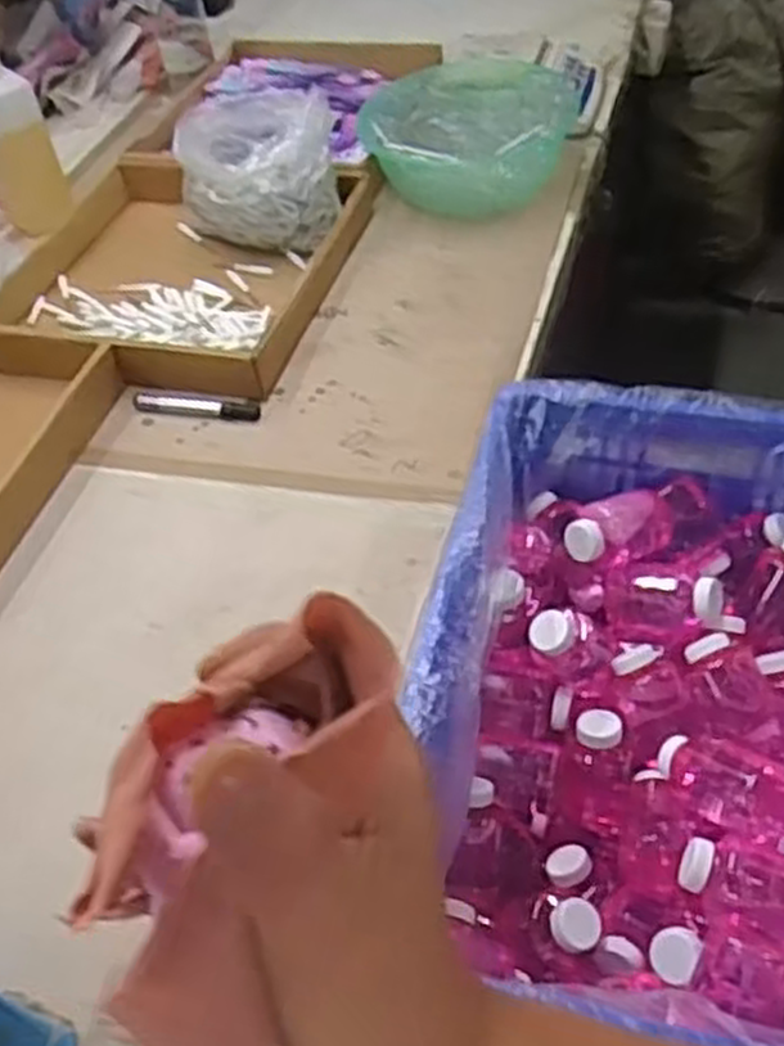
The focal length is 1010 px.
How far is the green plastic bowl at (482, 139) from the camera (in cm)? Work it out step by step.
Endpoints: (357, 116), (578, 115)
Physical span ≈ 28.2 cm
Apparent span = √((578 − 357)² + (116 − 115)²) = 221 px
Depth = focal length × physical span / apparent span = 1010 × 28.2 / 221 = 128.9 cm
